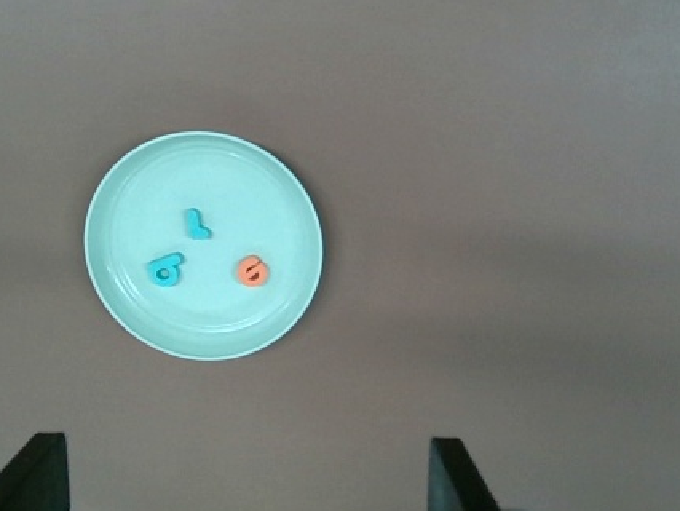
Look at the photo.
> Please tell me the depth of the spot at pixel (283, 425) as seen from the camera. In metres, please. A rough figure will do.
around 0.58 m
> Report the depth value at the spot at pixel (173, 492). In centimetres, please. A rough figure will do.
around 60 cm
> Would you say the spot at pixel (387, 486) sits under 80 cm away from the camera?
yes
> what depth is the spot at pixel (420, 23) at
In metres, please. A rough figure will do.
around 0.48 m
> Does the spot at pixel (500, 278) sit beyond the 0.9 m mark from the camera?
no
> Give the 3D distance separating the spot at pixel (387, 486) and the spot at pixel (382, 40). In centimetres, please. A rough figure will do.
around 41 cm
